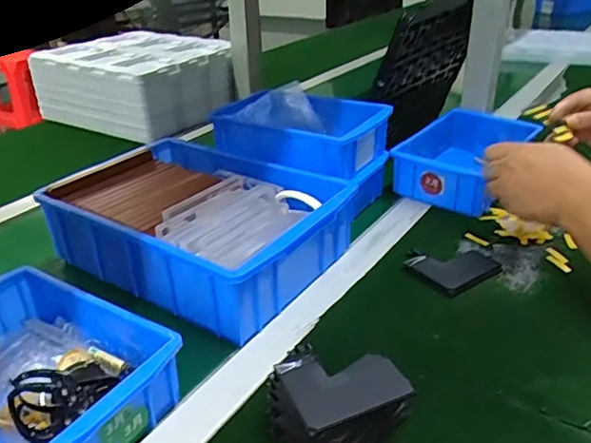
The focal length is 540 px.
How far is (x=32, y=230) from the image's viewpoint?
65.6cm

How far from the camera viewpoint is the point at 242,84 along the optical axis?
3.458 ft

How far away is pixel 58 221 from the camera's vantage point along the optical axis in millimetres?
559

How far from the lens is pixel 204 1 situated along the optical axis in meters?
1.45

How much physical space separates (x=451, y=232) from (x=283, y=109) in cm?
25.5

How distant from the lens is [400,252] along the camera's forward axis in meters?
0.59

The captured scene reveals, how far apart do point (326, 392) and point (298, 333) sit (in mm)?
126

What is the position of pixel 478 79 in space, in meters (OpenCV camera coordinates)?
(0.264, -0.206, 0.778)

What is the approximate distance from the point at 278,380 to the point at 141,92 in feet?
2.08

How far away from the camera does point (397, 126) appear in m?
0.84

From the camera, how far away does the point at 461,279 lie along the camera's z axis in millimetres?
534

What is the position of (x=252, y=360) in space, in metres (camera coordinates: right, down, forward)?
(-0.035, 0.115, 0.445)

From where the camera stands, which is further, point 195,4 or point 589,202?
point 195,4

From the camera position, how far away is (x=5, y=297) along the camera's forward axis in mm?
472

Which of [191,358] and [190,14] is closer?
[191,358]

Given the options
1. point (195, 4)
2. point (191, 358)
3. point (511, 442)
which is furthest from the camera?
point (195, 4)

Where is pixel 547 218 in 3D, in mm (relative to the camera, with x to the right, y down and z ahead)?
(236, -3, 504)

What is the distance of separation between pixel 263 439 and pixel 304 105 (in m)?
0.42

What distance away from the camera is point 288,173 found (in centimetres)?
60.1

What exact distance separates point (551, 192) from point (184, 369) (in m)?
0.38

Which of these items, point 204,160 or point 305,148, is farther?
point 204,160

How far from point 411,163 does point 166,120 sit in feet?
1.54

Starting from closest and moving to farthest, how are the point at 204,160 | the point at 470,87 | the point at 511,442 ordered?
the point at 511,442, the point at 204,160, the point at 470,87
